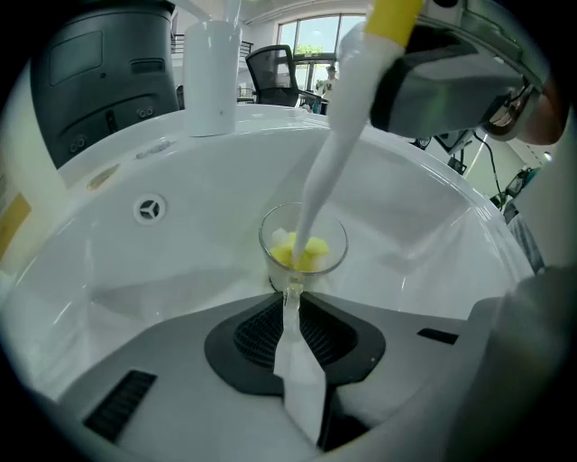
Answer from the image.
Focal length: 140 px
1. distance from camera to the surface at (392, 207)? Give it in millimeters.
roughly 205 millimeters
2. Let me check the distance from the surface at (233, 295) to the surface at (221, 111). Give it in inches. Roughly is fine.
roughly 8 inches
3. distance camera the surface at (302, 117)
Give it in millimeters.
roughly 253 millimeters
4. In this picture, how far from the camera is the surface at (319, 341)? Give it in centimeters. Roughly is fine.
roughly 8 centimeters
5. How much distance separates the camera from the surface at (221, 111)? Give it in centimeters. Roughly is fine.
roughly 10 centimeters
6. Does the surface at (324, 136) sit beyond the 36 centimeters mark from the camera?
no
